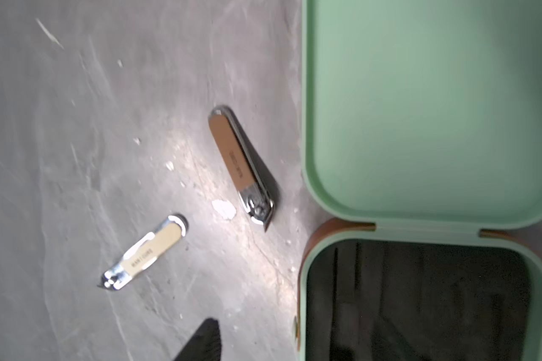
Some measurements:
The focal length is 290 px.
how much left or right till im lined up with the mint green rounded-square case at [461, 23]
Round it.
To line the gripper up with the mint green rounded-square case at [461, 23], it needs to move 8 cm right.
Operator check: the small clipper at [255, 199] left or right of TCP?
Compared with the jaws, the small clipper at [255, 199] is off to the left.
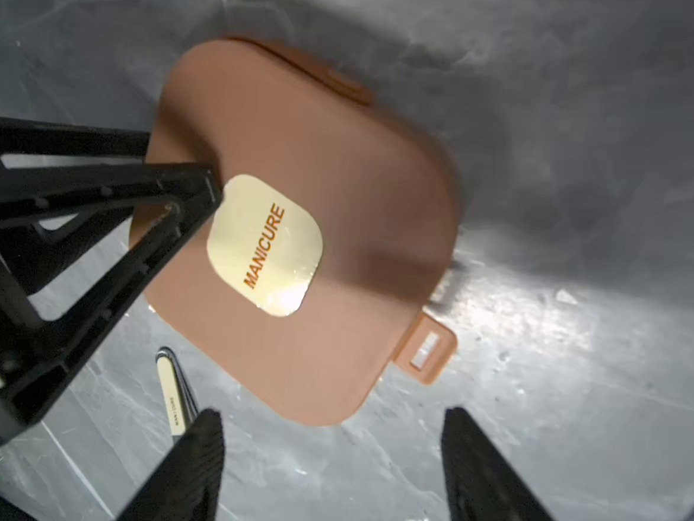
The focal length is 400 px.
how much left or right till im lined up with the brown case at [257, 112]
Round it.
To line the gripper up with the brown case at [257, 112], it needs to move 2 cm left.
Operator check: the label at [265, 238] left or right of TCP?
Compared with the jaws, the label at [265, 238] is off to the left.
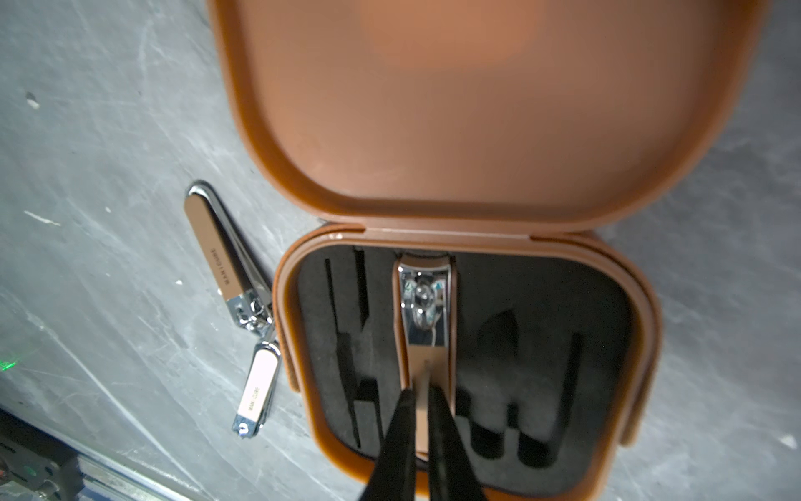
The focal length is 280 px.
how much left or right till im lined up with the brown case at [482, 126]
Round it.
To line the gripper up with the brown case at [482, 126], it needs to move 2 cm right.
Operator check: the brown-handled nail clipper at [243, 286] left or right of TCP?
Compared with the jaws, the brown-handled nail clipper at [243, 286] is off to the left.
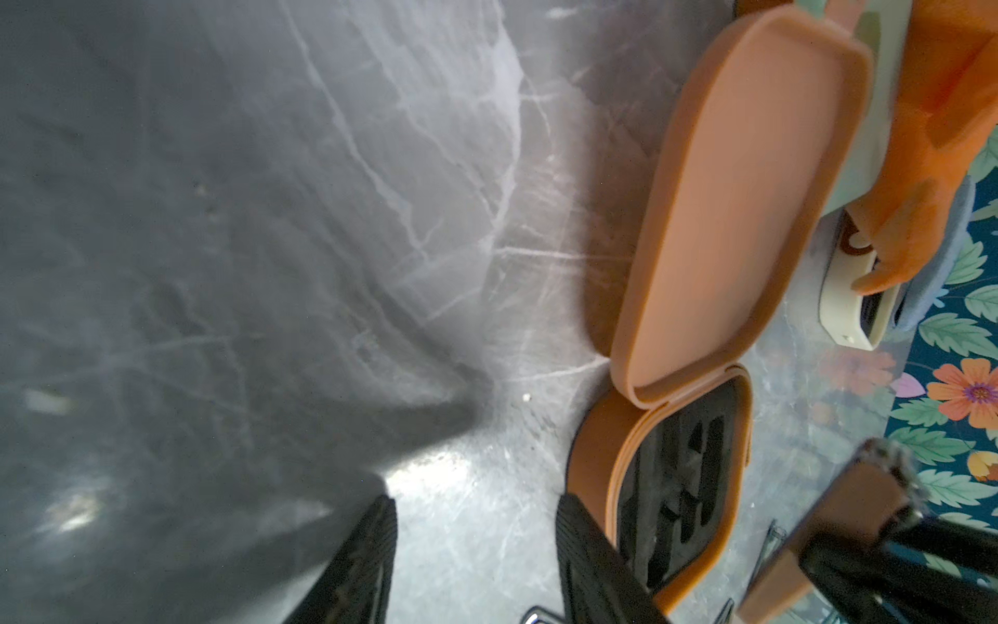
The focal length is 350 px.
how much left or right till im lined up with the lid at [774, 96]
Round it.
To line the gripper up with the lid at [774, 96], it needs to move 8 cm right.
